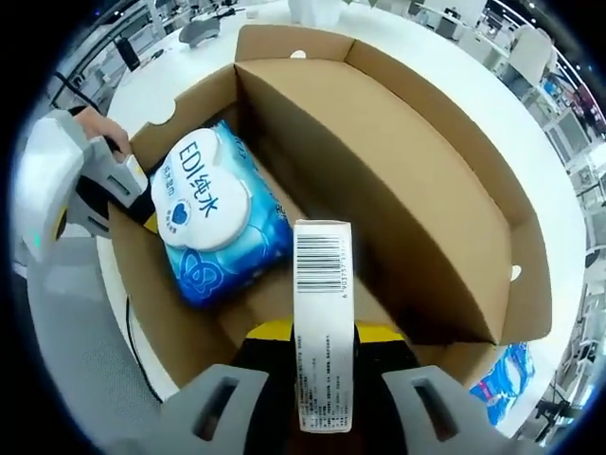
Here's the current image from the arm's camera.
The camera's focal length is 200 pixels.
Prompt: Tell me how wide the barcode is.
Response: Best guess: 2.3 centimetres.

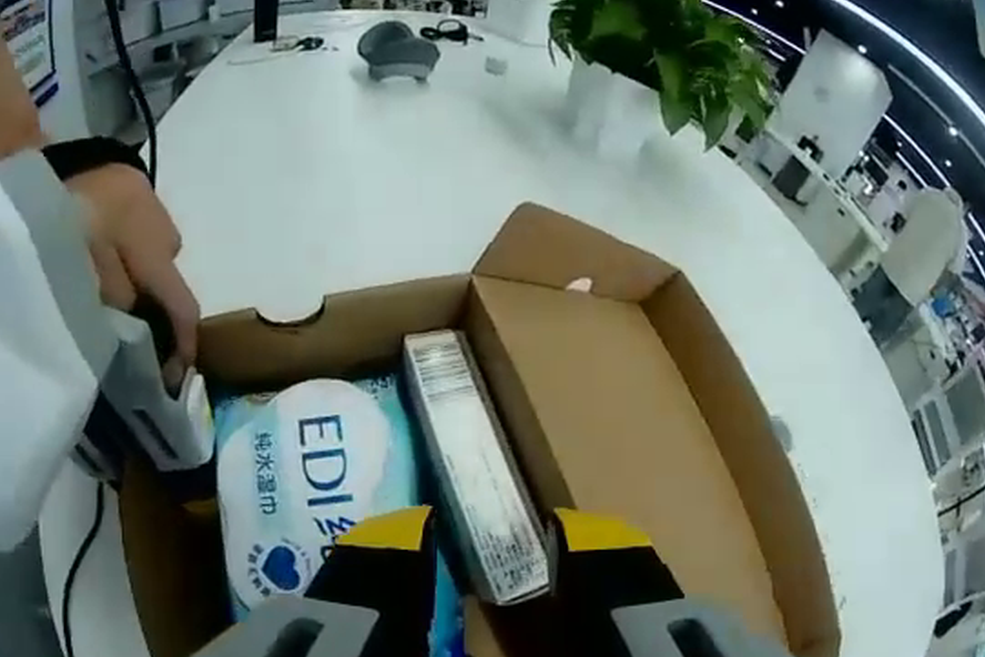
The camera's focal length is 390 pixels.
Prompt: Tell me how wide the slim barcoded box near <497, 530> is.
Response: Best guess: 3.0 centimetres.

